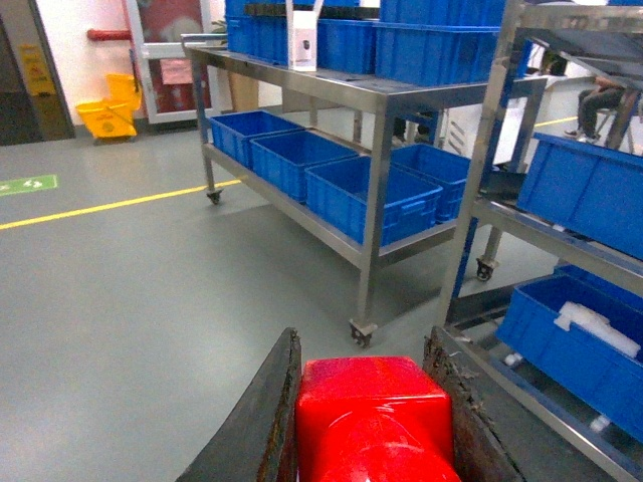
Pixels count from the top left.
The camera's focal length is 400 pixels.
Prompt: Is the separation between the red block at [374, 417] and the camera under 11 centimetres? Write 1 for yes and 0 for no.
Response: 1

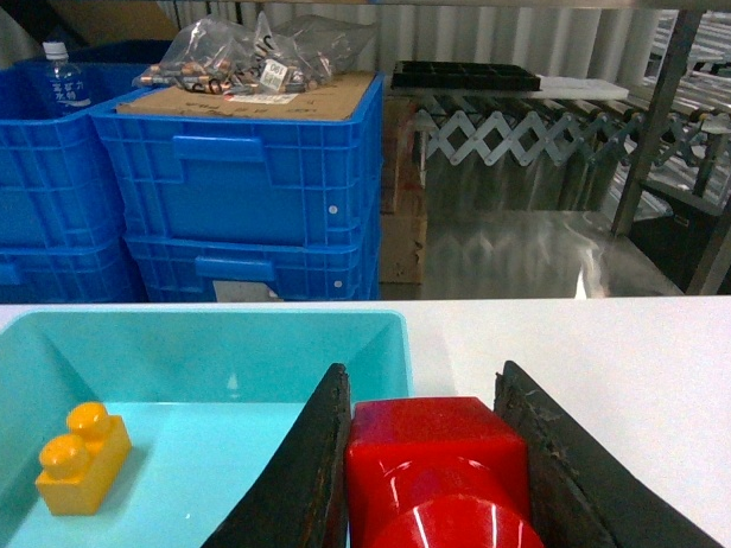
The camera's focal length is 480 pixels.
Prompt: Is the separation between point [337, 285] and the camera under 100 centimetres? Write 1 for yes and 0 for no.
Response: 1

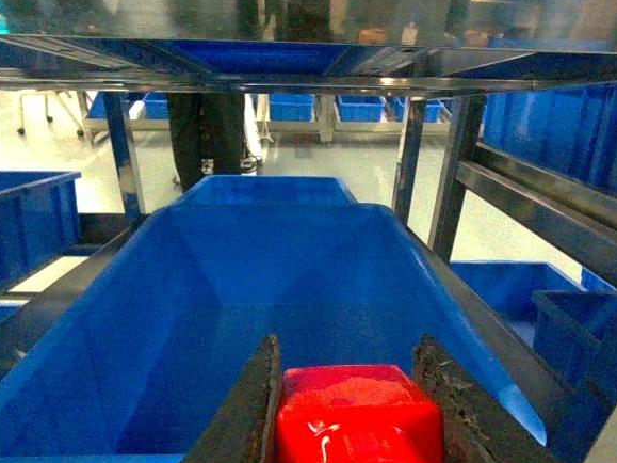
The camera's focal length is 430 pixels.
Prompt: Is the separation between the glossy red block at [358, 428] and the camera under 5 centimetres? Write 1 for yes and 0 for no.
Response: 0

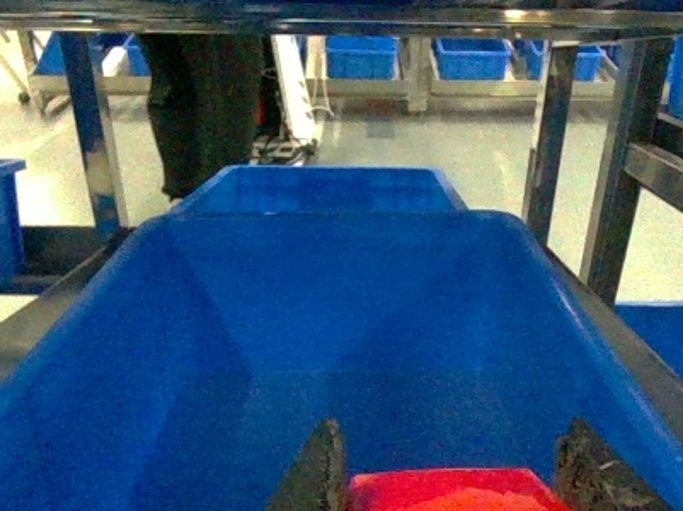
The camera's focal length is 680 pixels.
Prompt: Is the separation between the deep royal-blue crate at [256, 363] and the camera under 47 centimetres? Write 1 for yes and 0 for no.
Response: 0

